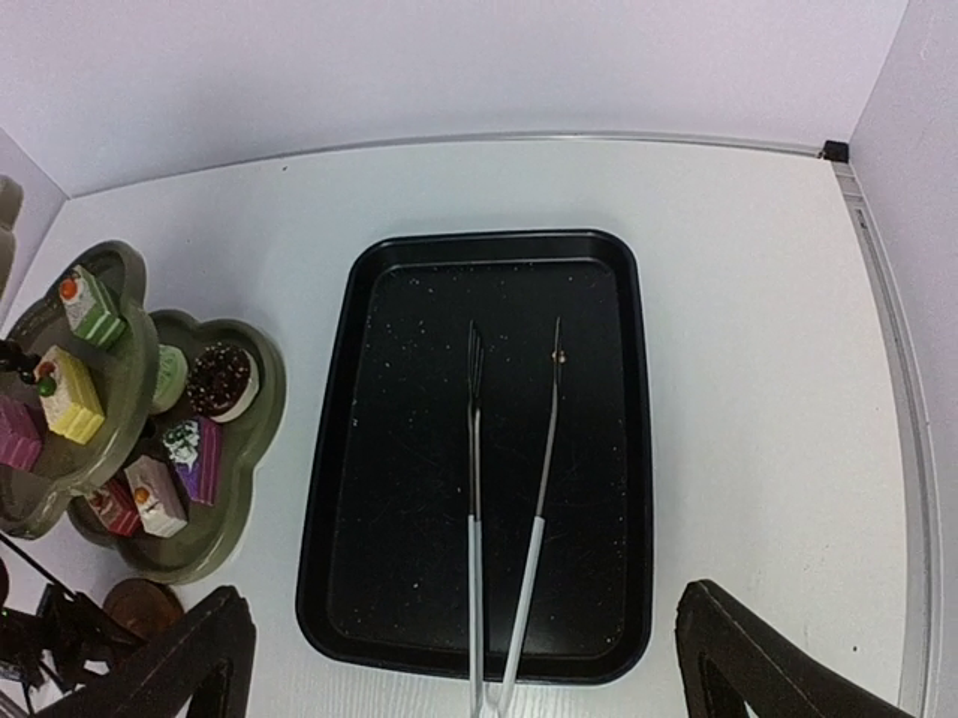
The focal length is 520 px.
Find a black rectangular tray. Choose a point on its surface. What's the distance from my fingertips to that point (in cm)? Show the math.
Where the fingertips would meet: pixel (465, 622), depth ≈ 9.3 cm
Black rectangular tray: pixel (383, 579), depth ≈ 34.3 cm
Forward = object depth − fingertip depth = 34.3 − 9.3 = 25.0 cm
Right of the fingertips ≈ -6.0 cm
Down from the fingertips ≈ 10.5 cm
Total distance = √(forward² + right² + down²) = √(25.0² + (-6.0)² + 10.5²) = 27.8 cm
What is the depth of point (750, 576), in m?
0.298
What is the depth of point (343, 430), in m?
0.392
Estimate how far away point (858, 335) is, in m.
0.351
